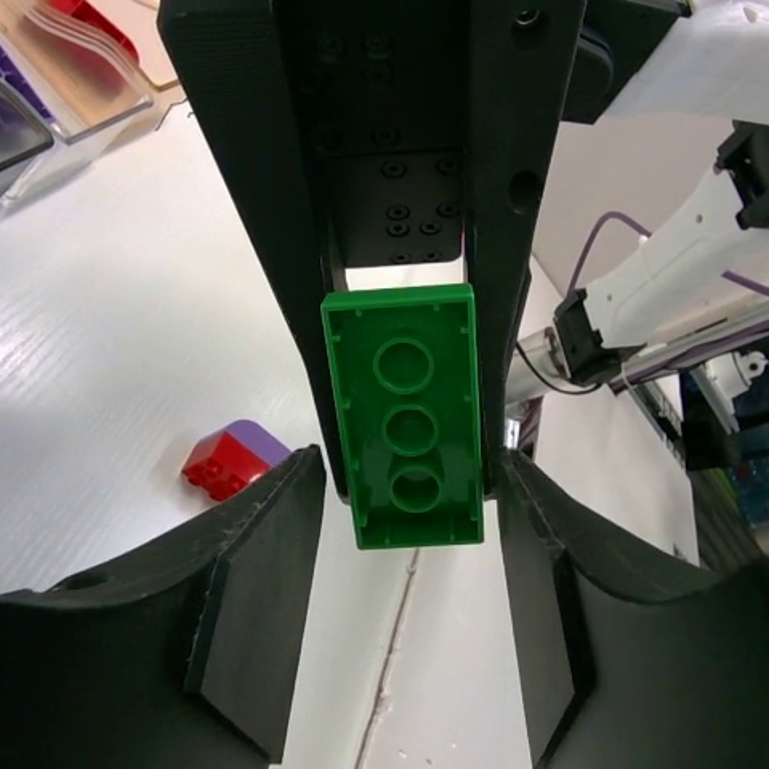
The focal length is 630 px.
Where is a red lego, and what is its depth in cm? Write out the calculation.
Position in the image: (221, 465)
Edge pixels: (207, 489), (242, 443)
Apparent span = √((242 - 207)² + (489 - 443)²) = 58 px
True span ≈ 3.3 cm
Depth = focal length × true span / apparent span = 630 × 3.3 / 58 = 35.8 cm
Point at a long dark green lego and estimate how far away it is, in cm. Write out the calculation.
Position in the image: (399, 343)
Edge pixels: (338, 422), (478, 412)
Apparent span = √((478 - 338)² + (422 - 412)²) = 140 px
True span ≈ 3.3 cm
Depth = focal length × true span / apparent span = 630 × 3.3 / 140 = 14.8 cm
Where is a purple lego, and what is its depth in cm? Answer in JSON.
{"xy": [242, 431], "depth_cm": 37.0}
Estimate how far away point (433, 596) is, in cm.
48.8
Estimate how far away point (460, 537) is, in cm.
16.1
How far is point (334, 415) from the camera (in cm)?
16.1
